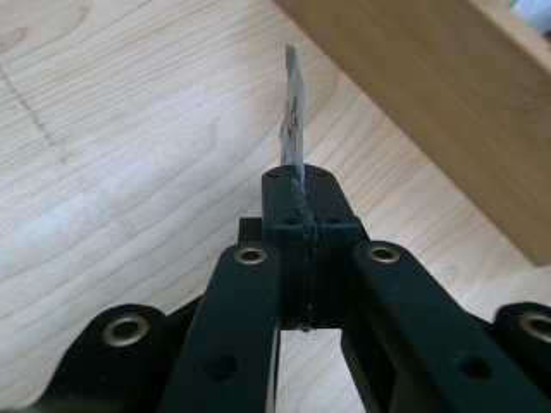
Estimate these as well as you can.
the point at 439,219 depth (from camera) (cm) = 19.3
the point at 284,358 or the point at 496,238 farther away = point at 496,238
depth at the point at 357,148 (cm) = 19.9
